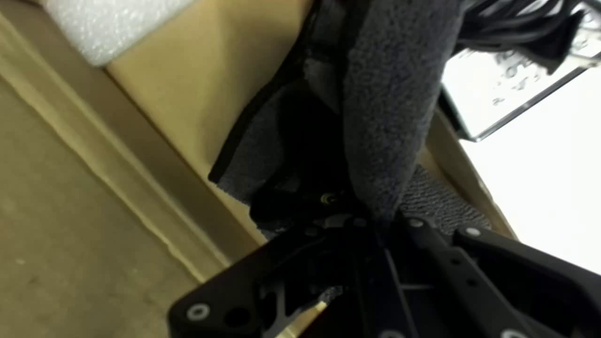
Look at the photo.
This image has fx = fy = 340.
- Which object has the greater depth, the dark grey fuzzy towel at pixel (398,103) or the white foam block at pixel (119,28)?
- The white foam block
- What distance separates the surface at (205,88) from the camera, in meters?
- Around 0.186 meters
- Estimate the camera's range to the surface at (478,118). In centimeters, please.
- Around 17.3 centimeters
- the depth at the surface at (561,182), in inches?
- Around 8.4 inches
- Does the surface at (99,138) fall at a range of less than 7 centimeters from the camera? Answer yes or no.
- No
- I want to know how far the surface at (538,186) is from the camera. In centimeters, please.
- Around 21.3 centimeters
